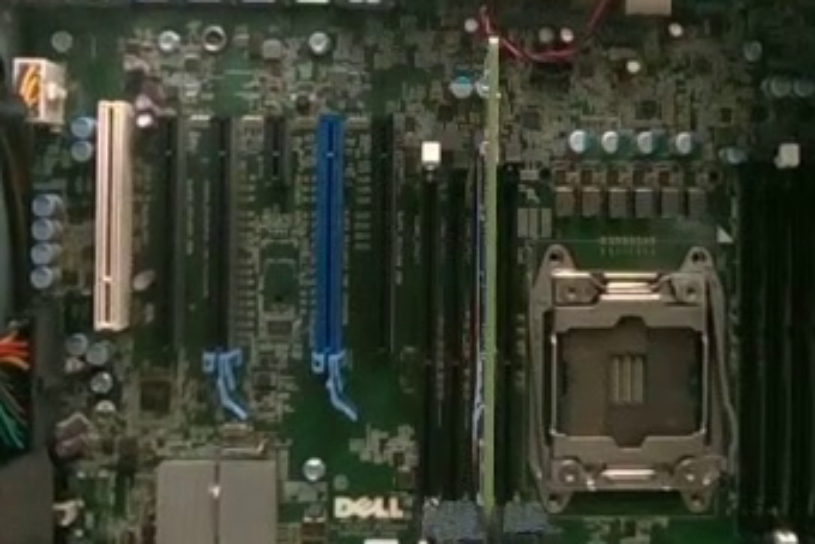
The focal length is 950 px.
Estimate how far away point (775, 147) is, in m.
0.370
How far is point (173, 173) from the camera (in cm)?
35.9
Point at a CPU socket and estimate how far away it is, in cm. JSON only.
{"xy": [629, 408], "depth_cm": 36.4}
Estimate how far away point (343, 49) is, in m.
0.369
